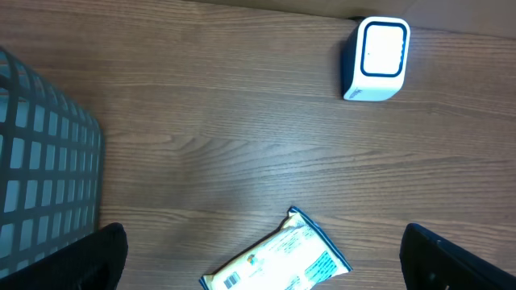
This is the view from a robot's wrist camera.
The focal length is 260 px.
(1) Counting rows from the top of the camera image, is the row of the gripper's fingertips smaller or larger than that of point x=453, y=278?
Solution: Smaller.
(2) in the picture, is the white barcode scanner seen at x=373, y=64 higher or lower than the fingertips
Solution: Higher.
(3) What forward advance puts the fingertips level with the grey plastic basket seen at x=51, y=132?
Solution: 6.9 in.
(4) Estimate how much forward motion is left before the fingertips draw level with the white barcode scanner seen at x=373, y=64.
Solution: 14.4 in.
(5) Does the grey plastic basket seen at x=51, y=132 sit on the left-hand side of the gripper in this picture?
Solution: Yes.
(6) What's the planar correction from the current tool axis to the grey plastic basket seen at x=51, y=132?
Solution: Left 8.5 in / down 1.3 in.
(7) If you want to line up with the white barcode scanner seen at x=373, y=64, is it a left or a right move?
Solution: Right.
